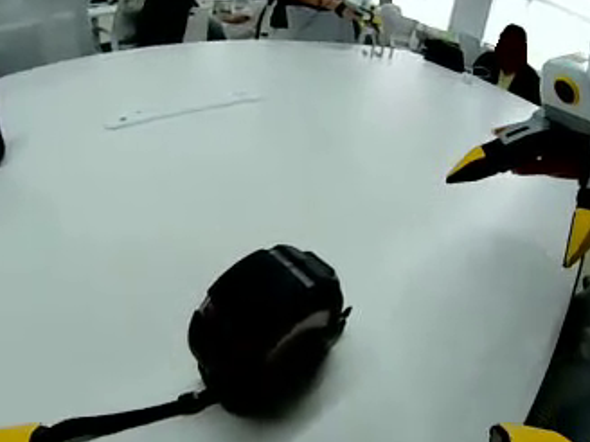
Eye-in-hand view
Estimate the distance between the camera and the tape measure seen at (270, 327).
0.167 metres
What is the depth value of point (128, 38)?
2.387 metres
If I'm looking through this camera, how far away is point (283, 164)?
0.464 metres
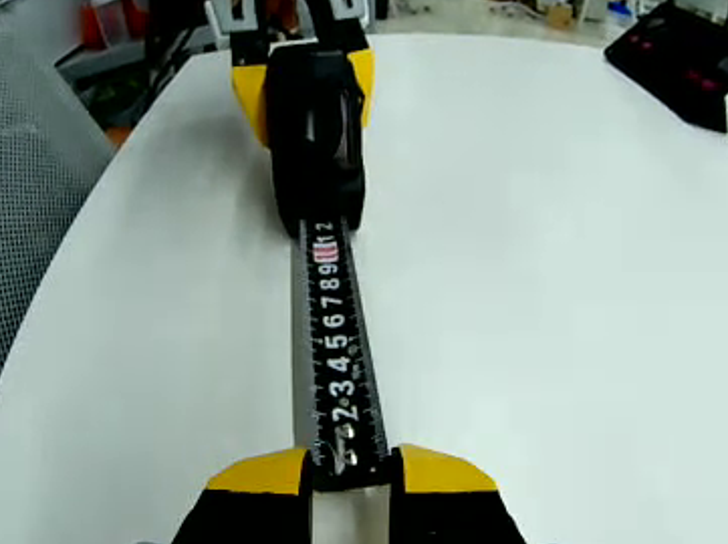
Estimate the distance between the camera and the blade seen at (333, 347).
0.152 metres
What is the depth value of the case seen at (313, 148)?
0.189 metres
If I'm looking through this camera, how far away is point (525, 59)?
0.460 metres
